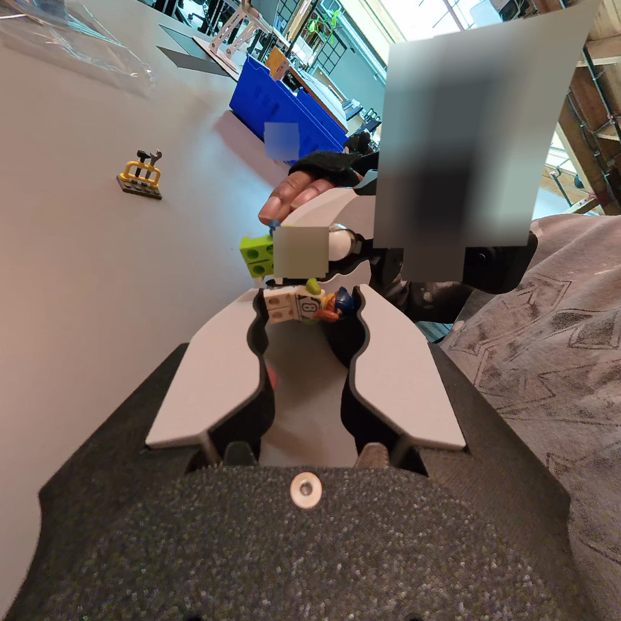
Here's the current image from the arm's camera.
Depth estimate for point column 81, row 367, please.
134 millimeters from the camera.
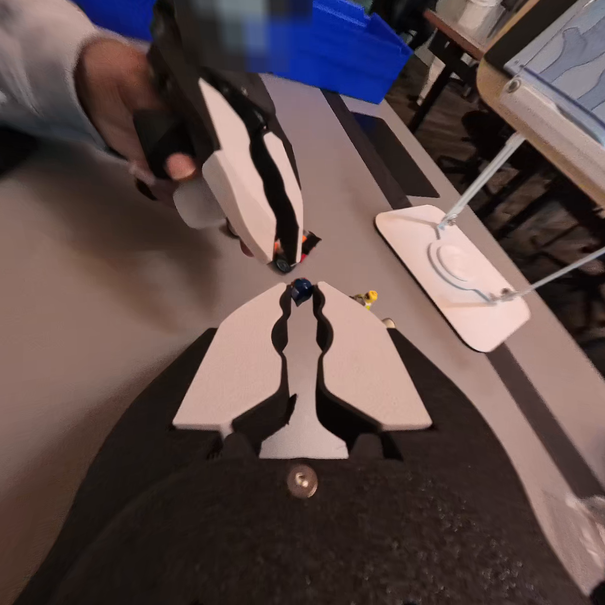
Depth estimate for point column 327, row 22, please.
440 millimeters from the camera.
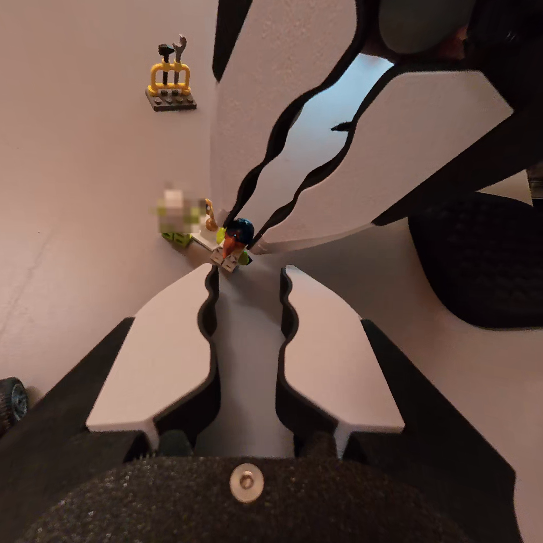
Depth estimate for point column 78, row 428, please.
56 millimeters from the camera.
